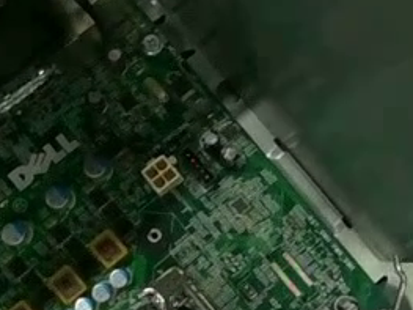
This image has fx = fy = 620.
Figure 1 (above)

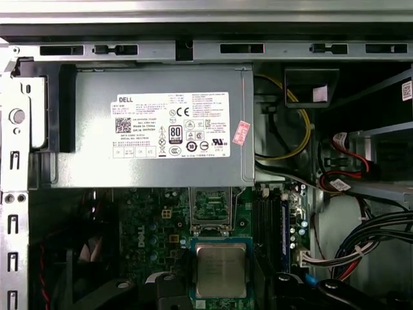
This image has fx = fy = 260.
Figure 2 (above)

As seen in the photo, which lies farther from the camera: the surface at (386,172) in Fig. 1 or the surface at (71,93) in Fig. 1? the surface at (71,93) in Fig. 1
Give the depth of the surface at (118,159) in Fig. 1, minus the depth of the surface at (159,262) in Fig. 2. -7.6 cm
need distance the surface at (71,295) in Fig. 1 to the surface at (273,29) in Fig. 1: about 11.5 cm
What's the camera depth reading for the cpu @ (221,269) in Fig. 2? about 15.0 cm
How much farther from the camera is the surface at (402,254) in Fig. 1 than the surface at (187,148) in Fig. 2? 3.4 cm
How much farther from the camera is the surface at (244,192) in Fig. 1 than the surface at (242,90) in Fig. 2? 5.9 cm
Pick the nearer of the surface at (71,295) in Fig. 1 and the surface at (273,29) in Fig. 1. the surface at (273,29) in Fig. 1
